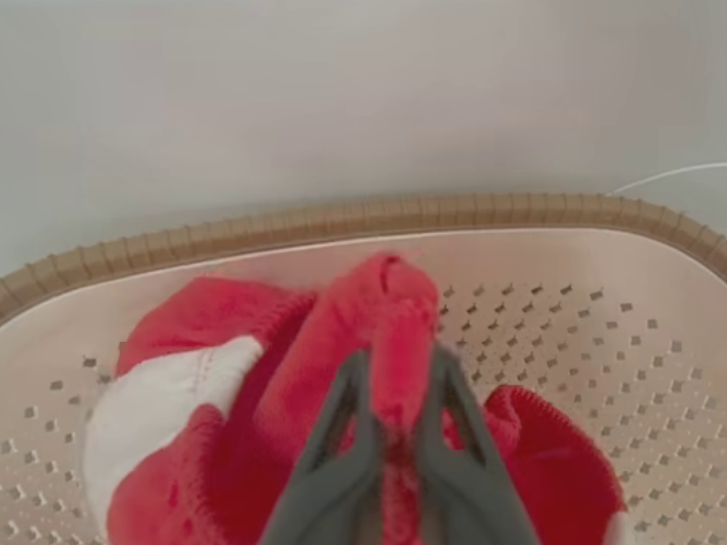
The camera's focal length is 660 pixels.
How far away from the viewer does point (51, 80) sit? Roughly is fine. Around 8 inches
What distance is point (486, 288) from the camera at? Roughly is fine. Around 11 inches
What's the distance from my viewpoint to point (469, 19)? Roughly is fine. Around 8 inches
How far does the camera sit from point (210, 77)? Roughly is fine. Around 8 inches
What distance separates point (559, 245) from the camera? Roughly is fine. Around 10 inches
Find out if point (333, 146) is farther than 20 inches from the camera No
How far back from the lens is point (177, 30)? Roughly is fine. Around 7 inches
